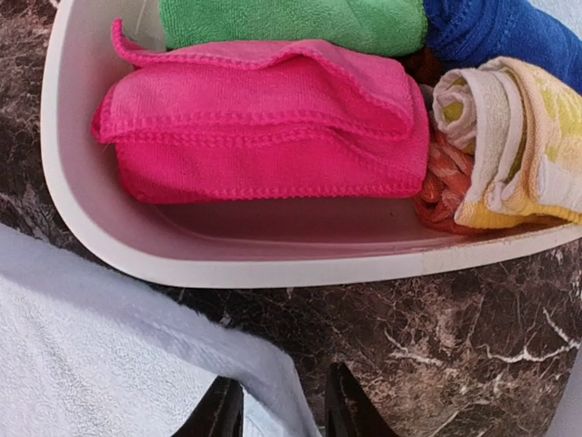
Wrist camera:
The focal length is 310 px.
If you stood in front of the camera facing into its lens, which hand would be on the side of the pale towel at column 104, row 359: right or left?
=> right
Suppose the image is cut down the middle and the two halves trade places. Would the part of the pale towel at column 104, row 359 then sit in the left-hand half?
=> no
